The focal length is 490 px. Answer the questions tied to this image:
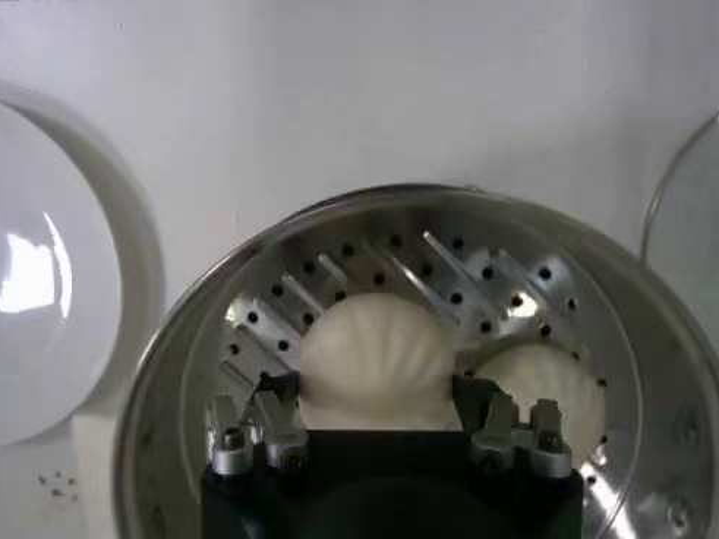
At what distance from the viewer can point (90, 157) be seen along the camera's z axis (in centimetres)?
41.6

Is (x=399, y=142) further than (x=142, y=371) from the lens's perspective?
Yes

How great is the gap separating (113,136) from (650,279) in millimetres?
411

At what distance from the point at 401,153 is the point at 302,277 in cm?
18.1

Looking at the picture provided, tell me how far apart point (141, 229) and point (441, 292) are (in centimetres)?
28.2

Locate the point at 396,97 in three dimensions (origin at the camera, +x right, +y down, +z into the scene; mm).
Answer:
(31, -145, 411)

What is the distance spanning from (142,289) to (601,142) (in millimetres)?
423

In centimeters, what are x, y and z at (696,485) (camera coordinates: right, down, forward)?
(17.3, 11.1, 24.8)

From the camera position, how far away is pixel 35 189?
41.2 cm

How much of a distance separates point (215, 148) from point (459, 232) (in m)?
0.24

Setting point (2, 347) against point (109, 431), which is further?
point (2, 347)

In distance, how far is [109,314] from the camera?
0.42 meters

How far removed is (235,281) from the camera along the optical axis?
0.28 m

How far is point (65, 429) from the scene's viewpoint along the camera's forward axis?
45.7cm

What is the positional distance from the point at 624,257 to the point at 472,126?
230mm

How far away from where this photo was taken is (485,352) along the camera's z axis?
11.66 inches

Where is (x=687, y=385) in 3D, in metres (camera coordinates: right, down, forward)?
(0.165, 0.059, 0.244)

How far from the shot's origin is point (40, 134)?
15.41 inches

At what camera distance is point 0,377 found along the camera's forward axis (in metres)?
0.44

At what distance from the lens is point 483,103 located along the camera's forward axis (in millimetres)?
413

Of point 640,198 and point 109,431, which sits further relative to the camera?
point 640,198
